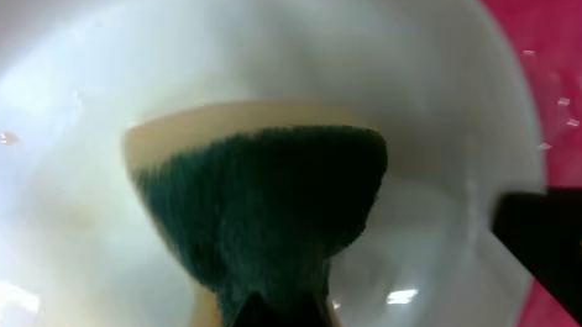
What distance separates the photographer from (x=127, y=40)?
93mm

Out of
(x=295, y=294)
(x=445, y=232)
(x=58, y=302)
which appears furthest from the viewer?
(x=445, y=232)

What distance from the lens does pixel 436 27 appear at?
0.111 metres

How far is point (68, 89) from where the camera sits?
0.301ft

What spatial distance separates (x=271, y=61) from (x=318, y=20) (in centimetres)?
1.6

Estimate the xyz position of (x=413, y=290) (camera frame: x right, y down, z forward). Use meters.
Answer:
(0.039, 0.040, 0.127)

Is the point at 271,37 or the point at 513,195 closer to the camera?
the point at 271,37

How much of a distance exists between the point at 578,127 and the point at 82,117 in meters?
0.167

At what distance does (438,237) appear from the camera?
0.126 metres

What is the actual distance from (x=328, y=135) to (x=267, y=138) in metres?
0.017

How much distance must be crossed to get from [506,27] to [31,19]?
0.432 feet

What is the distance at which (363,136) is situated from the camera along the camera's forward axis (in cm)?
11.6

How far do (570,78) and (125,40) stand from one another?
0.146m

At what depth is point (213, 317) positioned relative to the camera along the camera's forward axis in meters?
0.116

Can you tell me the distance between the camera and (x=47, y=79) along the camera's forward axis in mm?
90

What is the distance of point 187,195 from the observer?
102 millimetres

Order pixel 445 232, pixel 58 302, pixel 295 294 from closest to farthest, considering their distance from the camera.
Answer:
1. pixel 295 294
2. pixel 58 302
3. pixel 445 232

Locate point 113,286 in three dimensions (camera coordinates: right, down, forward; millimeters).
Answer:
(-50, 34, 110)

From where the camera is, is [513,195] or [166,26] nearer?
[166,26]

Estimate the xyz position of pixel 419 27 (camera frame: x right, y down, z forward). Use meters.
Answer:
(0.035, -0.037, 0.109)

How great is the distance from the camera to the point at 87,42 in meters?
0.090
